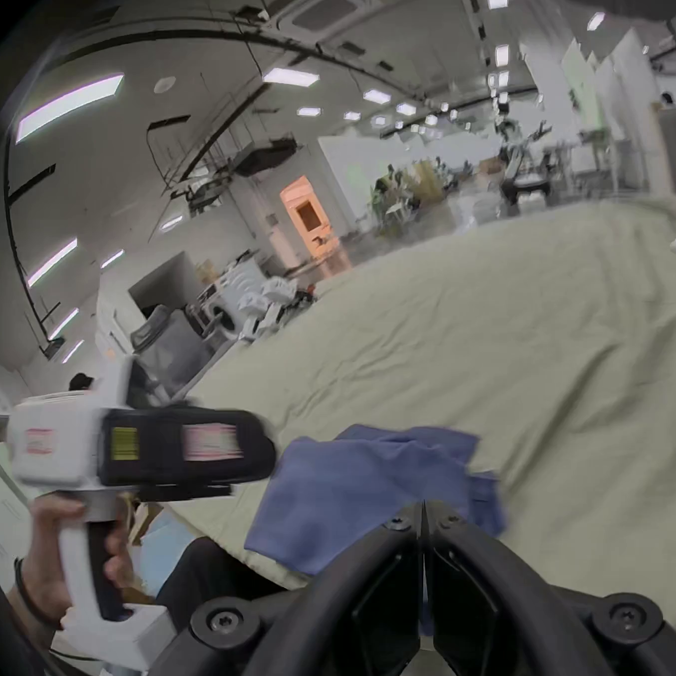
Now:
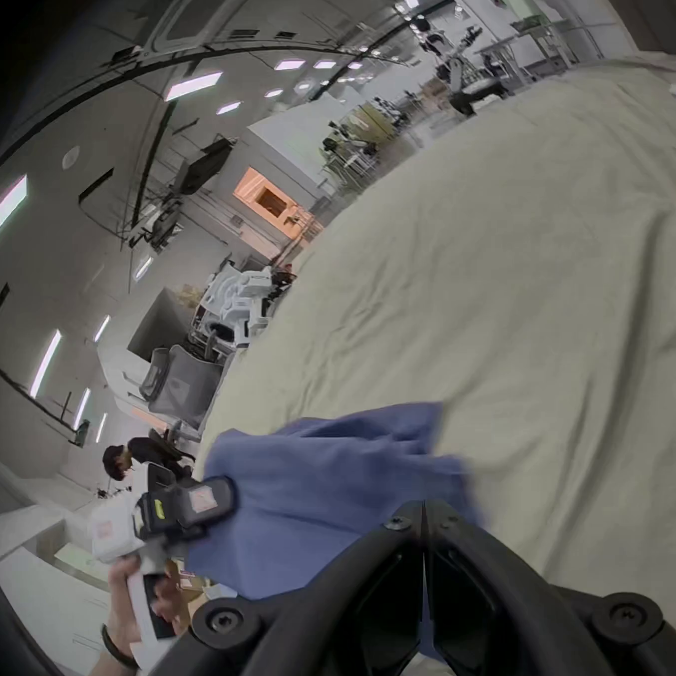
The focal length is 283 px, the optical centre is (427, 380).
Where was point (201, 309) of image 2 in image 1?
[213, 289]
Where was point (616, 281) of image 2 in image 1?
[560, 383]
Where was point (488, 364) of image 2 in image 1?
[461, 415]
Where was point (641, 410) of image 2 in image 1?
[550, 461]
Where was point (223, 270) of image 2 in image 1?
[245, 261]
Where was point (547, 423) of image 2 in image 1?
[490, 457]
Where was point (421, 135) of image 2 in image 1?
[463, 208]
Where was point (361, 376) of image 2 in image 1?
[365, 400]
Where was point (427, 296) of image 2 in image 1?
[432, 359]
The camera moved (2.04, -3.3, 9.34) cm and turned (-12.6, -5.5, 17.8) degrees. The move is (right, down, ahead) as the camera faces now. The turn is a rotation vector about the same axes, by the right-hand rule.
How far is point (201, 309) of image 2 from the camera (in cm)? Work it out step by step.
Same point in image 1: (213, 289)
Lens distortion: too large to triangulate
Depth ≈ 206.5 cm
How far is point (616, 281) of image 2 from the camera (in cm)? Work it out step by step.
Same point in image 1: (560, 383)
Lens distortion: too large to triangulate
Depth ≈ 16.1 cm
